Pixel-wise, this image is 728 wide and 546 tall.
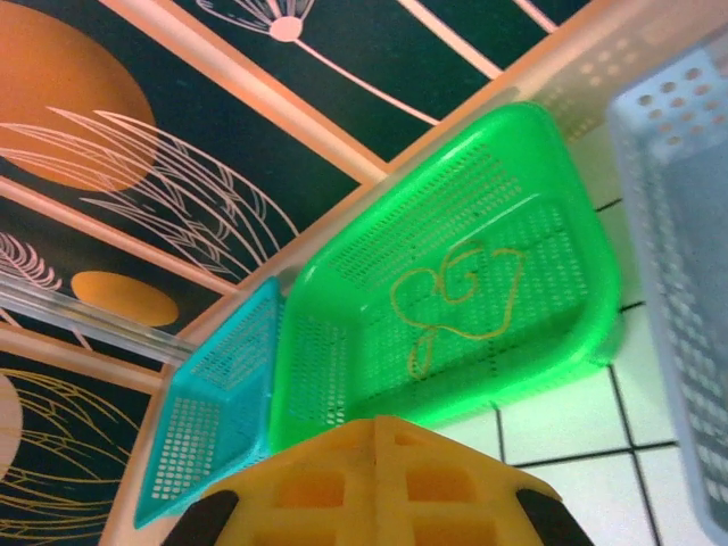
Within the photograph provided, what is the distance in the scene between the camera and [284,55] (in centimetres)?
40.2

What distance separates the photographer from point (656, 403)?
0.29m

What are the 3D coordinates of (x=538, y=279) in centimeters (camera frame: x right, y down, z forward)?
(15.8, 0.1, 40.6)

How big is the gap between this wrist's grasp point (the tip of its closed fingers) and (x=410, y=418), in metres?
0.24

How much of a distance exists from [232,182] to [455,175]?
26.3 cm

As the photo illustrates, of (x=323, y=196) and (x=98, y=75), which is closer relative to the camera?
(x=98, y=75)

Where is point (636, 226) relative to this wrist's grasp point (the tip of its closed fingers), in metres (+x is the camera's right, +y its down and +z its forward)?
(0.164, -0.065, 0.179)

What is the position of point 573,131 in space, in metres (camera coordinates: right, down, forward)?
(0.207, -0.144, 0.438)

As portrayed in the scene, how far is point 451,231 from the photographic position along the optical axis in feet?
1.64

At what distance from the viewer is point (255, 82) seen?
0.43 meters

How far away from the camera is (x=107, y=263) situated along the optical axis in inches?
27.34

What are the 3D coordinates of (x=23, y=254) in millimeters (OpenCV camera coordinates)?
(-528, -36, 690)

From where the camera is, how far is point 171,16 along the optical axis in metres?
0.38

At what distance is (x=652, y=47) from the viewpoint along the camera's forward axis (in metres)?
0.37

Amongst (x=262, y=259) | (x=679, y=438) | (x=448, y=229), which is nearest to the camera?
(x=679, y=438)

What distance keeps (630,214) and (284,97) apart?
1.057ft

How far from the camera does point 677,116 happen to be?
32.1 cm

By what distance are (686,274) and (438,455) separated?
305 mm

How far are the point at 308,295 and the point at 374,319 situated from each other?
0.09 meters

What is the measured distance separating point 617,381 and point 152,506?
0.66m

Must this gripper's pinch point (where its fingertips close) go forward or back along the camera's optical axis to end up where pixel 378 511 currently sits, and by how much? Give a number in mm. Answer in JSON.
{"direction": "back", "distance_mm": 34}

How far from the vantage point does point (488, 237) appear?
0.47m

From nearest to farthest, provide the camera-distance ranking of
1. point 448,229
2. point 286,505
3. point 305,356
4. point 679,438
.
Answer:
point 286,505 < point 679,438 < point 448,229 < point 305,356

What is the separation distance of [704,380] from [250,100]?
428 mm

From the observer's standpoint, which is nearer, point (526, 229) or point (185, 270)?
point (526, 229)

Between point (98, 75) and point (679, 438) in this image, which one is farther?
point (98, 75)

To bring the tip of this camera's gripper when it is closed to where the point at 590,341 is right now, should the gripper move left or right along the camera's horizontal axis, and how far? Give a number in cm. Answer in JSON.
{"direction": "right", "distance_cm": 12.5}
